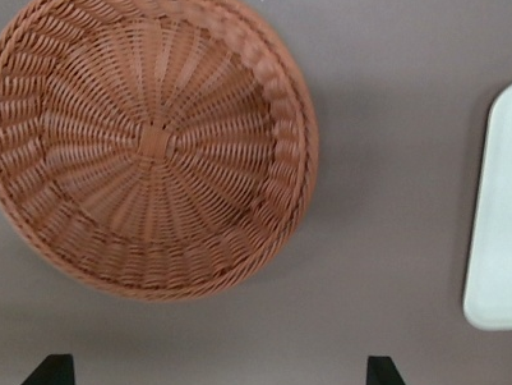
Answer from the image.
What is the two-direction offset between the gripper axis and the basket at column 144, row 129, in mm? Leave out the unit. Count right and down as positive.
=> [-94, -70]
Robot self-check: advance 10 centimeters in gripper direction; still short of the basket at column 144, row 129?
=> yes
